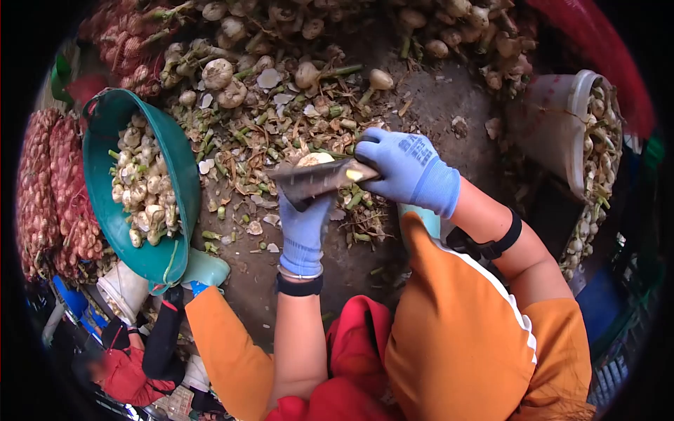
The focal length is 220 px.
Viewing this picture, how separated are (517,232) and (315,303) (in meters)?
0.301

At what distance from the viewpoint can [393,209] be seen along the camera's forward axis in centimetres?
51.1

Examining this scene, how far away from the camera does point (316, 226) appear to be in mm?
252

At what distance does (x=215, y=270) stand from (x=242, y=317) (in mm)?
333

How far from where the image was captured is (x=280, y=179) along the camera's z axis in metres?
0.190

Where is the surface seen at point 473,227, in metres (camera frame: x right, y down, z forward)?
(0.163, 0.018, 0.235)

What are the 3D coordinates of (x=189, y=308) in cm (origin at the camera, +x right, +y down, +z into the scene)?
(-42.7, 26.8, 44.2)

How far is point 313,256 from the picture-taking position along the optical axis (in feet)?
0.871

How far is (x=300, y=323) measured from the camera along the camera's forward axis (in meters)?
0.271

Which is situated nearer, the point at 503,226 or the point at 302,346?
the point at 503,226

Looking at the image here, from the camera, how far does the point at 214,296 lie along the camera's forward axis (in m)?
0.468

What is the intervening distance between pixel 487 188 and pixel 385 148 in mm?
372

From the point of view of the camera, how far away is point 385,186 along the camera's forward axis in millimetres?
257

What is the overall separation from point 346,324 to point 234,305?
0.557m

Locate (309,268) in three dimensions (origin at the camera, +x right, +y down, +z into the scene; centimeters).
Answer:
(-4.3, 7.2, 26.6)

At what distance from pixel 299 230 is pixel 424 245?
158 mm

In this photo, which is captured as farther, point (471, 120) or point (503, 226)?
point (471, 120)

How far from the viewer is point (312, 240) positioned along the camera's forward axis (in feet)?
0.841

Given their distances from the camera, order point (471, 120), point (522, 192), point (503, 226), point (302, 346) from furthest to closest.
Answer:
point (522, 192)
point (471, 120)
point (302, 346)
point (503, 226)

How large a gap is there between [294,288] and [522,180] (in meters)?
0.596

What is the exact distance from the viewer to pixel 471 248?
283mm

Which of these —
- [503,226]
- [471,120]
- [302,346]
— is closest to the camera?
[503,226]

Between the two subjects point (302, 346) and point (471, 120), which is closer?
point (302, 346)
